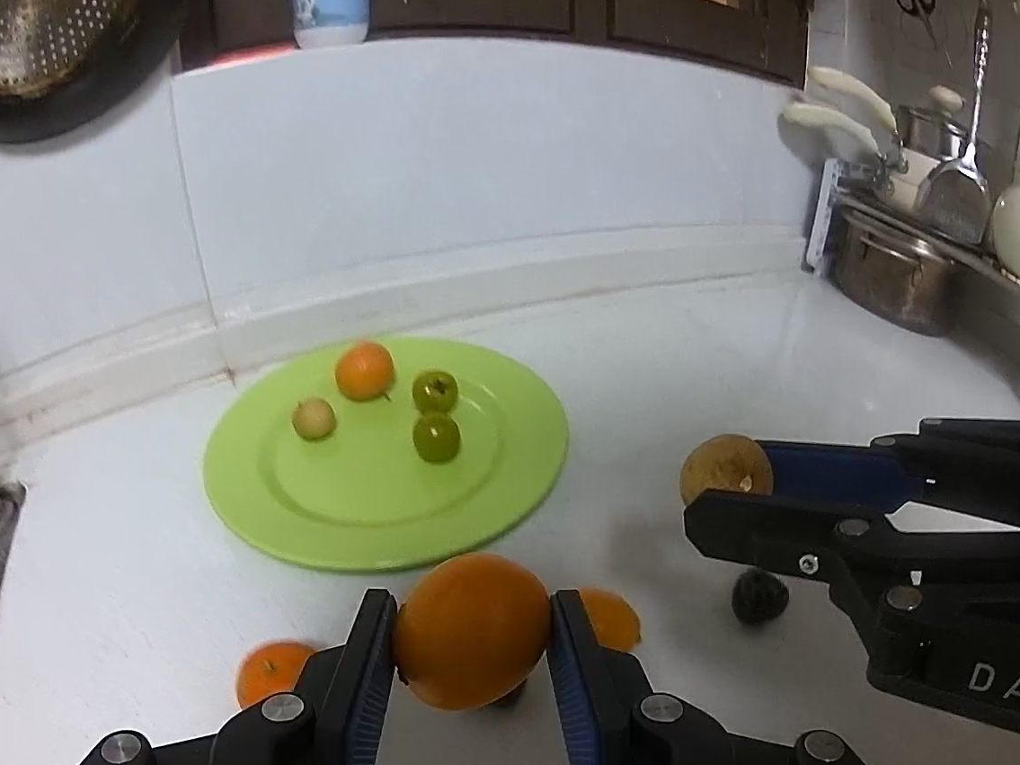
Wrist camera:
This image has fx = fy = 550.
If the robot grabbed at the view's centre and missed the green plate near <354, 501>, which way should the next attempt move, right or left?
left

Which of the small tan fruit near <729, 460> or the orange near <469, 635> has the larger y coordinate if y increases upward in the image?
the small tan fruit

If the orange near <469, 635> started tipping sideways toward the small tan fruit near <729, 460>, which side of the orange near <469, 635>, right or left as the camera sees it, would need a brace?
right

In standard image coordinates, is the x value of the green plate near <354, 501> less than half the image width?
yes

